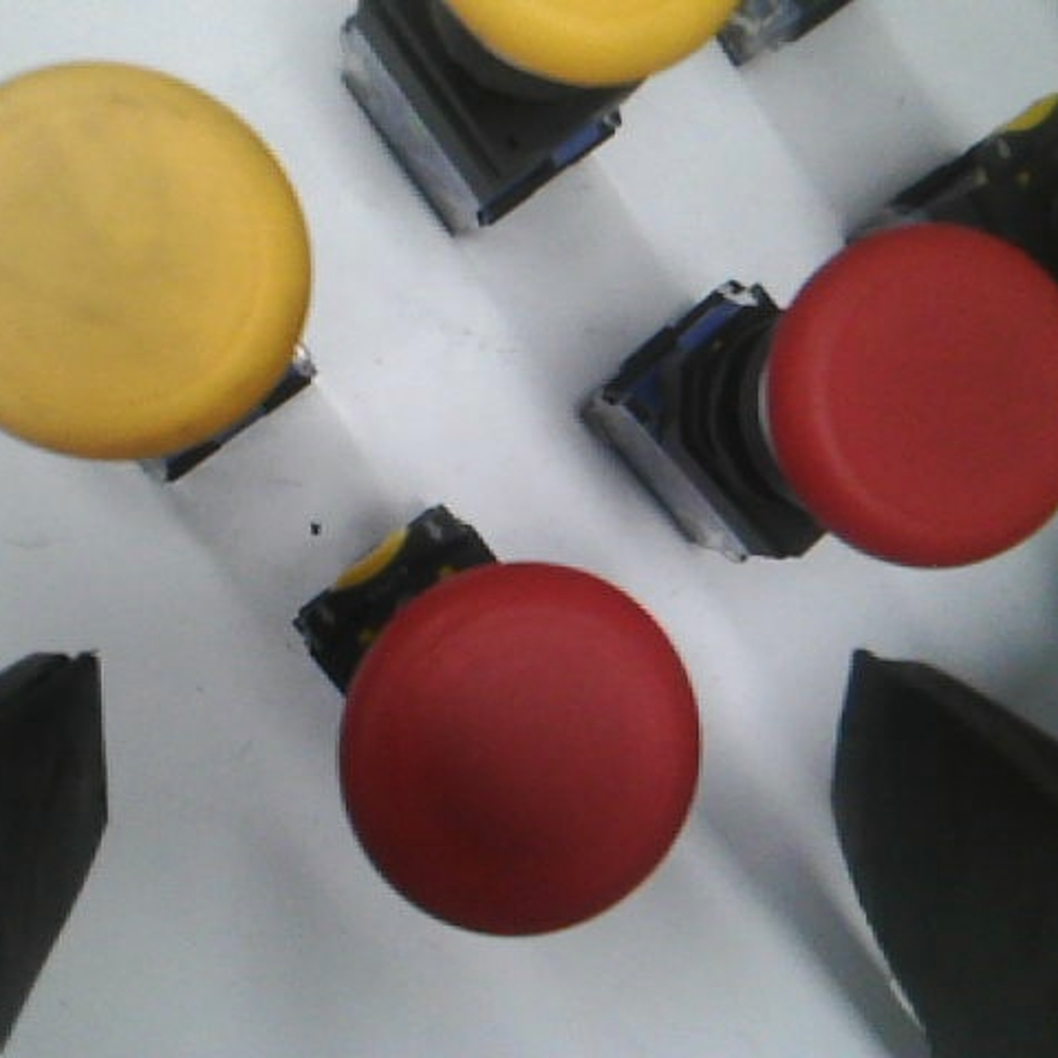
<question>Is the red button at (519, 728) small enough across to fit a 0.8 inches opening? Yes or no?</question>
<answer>no</answer>
